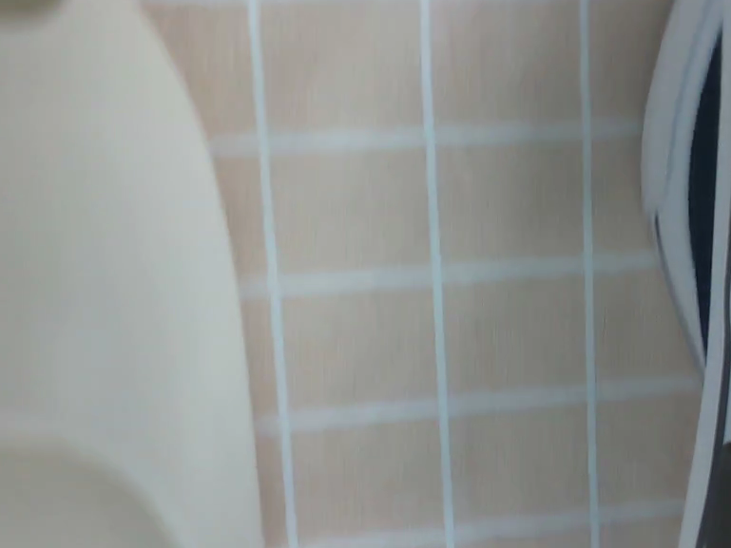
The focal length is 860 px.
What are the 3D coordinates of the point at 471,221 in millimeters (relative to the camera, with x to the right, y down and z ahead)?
(33, -16, 261)

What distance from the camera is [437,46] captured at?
256mm

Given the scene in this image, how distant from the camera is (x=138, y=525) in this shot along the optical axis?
245mm

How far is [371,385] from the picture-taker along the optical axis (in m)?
0.26

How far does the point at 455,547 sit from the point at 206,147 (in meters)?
0.14

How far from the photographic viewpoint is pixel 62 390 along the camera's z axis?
19.1cm

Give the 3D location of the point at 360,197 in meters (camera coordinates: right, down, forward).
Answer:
(-0.001, -0.023, 0.259)

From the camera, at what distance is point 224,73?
0.831 feet

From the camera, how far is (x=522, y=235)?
263 millimetres

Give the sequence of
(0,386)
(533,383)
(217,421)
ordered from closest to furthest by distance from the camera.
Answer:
(0,386) → (217,421) → (533,383)

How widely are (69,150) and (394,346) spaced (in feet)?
0.35

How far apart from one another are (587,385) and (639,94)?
93 mm

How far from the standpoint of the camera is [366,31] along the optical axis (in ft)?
0.83

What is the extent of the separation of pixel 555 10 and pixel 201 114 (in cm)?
10.9

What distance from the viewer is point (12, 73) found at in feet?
0.68

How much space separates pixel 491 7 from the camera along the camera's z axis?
0.26 metres

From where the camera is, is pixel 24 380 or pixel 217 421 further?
pixel 217 421

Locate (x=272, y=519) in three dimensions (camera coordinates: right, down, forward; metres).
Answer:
(-0.028, 0.075, 0.267)

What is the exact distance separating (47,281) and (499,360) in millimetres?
133

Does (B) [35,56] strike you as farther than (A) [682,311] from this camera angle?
No

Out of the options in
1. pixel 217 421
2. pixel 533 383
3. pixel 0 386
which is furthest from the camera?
pixel 533 383

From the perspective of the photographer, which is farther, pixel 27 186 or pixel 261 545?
pixel 261 545

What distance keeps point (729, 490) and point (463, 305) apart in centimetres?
16.0
